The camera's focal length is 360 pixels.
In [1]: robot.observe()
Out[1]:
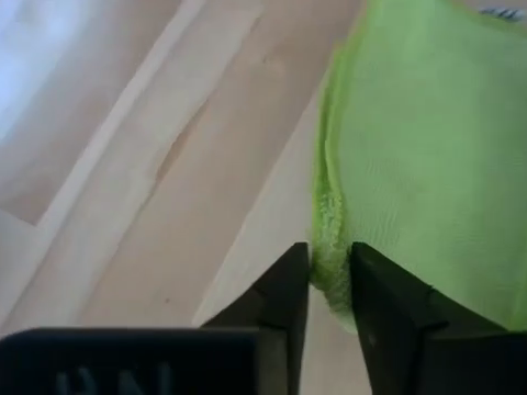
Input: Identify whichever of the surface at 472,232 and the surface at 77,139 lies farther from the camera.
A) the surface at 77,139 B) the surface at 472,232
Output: A) the surface at 77,139
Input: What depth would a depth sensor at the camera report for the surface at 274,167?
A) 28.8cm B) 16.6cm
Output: B) 16.6cm
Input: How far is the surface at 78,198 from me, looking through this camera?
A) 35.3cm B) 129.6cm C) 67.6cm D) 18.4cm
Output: D) 18.4cm
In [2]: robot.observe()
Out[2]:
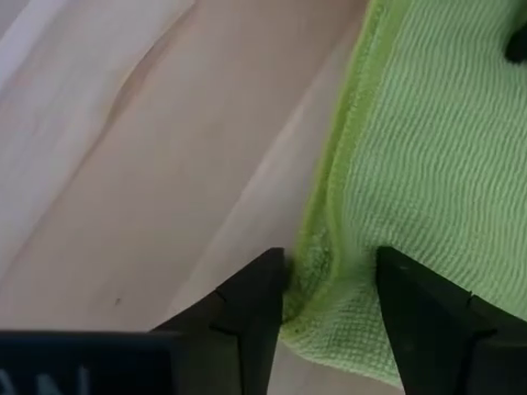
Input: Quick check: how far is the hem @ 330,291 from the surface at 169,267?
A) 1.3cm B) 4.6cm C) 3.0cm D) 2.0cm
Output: B) 4.6cm
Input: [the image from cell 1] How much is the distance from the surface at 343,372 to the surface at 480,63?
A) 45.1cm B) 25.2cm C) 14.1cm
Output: C) 14.1cm
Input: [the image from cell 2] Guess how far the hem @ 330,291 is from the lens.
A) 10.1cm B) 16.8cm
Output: A) 10.1cm
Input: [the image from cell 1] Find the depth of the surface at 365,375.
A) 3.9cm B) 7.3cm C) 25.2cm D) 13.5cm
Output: D) 13.5cm
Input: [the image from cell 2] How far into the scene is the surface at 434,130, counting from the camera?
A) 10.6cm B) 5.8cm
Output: A) 10.6cm
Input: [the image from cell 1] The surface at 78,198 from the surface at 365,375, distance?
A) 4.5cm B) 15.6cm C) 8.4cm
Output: B) 15.6cm
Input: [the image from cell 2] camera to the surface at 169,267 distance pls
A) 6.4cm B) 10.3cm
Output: B) 10.3cm
